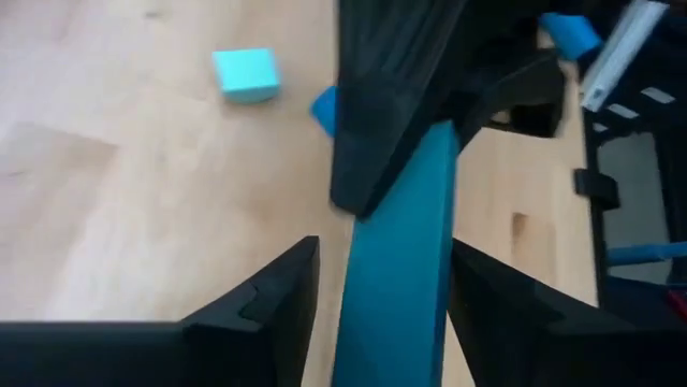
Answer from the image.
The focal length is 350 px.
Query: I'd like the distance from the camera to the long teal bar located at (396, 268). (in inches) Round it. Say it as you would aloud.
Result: Three inches
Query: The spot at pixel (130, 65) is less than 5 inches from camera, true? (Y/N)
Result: N
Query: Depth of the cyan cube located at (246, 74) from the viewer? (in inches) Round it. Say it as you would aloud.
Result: Nine inches
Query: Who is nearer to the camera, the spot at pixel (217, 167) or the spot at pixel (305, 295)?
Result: The spot at pixel (305, 295)
